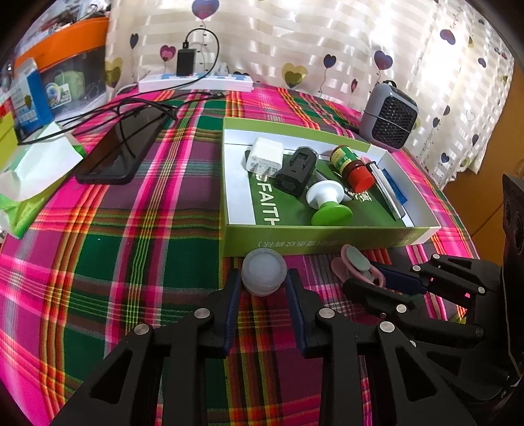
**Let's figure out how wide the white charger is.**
about 1.3 in

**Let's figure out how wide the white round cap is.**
about 1.1 in

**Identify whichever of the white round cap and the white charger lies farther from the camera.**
the white charger

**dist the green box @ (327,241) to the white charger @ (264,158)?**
about 3.7 in

